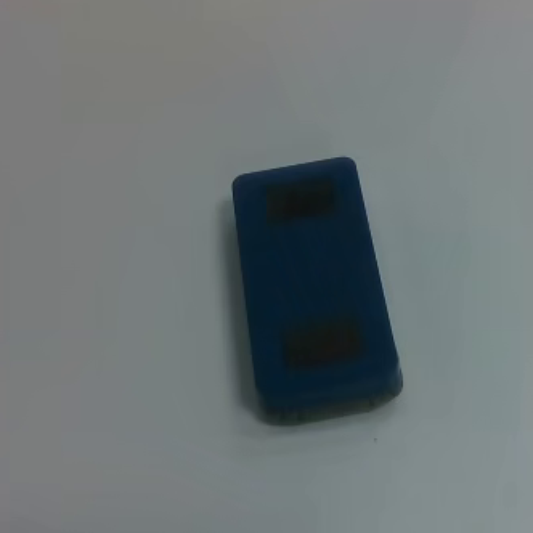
**Question:** will need to grip the eraser, how wide is it
Report lengths in inches. Just the number.
**Answer:** 2.2

**Question:** Please tell me the depth of the eraser as seen from the camera. Report lengths in inches. Just the number.
**Answer:** 15.7

